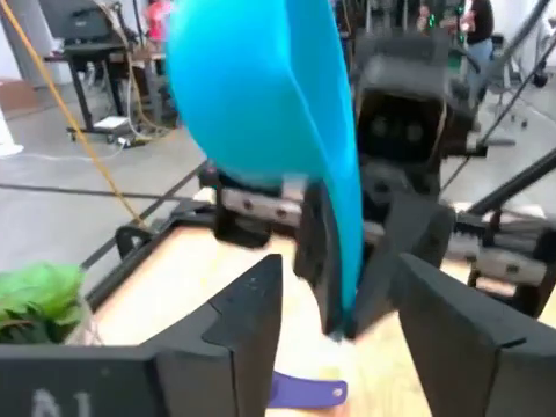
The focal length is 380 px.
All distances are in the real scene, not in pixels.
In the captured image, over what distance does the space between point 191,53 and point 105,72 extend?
497.2 centimetres

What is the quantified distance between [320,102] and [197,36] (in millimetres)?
35

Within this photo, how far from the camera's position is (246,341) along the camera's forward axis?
69mm

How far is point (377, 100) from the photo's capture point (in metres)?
0.183

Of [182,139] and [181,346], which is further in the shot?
[182,139]

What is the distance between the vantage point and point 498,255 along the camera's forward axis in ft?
0.574

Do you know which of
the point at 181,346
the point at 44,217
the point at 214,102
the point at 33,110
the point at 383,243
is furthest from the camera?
the point at 33,110

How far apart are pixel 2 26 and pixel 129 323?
6.247 metres

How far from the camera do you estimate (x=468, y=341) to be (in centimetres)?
6.3

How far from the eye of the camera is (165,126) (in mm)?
4772

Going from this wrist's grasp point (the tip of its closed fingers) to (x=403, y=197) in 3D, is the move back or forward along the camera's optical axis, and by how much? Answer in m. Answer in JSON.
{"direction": "forward", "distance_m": 0.064}

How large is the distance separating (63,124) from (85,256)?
3.520 m

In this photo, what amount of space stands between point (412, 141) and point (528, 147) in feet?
13.094

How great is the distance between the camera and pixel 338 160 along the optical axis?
0.108 metres

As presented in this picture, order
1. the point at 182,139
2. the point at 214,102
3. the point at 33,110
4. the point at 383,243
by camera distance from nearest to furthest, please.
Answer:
1. the point at 214,102
2. the point at 383,243
3. the point at 182,139
4. the point at 33,110

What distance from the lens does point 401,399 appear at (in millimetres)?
385

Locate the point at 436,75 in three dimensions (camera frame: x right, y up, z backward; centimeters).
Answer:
(8.0, 6.7, -18.5)

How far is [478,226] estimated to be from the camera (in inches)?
7.18

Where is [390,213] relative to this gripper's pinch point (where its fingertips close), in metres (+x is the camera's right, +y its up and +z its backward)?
(0.034, 0.018, -0.060)

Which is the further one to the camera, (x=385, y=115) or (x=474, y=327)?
(x=385, y=115)

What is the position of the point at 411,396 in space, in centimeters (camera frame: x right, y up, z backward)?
(14.3, -20.1, -38.7)

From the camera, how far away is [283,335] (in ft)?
1.574

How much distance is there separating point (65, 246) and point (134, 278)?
2077mm

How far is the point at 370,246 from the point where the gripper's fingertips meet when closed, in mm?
82

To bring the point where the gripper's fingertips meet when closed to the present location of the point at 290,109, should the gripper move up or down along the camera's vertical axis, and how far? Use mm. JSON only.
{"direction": "up", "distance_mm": 44}

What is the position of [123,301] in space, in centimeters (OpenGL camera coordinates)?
(-22.4, -13.6, -55.9)
